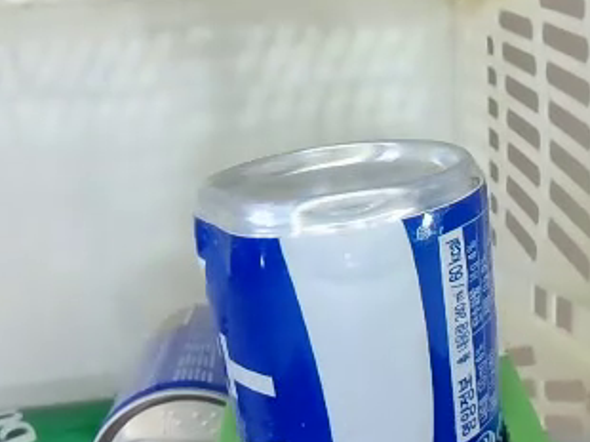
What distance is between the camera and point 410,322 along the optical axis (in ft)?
0.329

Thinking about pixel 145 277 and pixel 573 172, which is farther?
pixel 145 277

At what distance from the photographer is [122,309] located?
280mm

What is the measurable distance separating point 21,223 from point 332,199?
0.697 ft

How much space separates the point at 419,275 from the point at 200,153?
187 millimetres

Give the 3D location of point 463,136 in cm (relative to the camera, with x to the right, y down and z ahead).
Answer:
(6.9, -3.5, 27.5)

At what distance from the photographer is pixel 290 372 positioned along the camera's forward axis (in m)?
0.104

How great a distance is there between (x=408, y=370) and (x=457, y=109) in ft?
0.632

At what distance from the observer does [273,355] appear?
0.342 feet

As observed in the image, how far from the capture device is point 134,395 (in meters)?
0.183

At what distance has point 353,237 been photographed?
97mm

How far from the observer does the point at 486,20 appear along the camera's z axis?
243 mm

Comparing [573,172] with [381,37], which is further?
[381,37]

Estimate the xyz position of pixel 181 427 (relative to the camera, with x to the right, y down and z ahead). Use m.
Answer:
(-0.031, 0.056, 0.179)

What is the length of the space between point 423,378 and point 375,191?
0.030 metres

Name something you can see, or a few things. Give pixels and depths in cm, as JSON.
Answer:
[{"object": "blue can", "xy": [356, 370], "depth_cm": 10.1}]

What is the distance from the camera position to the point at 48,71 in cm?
26.8
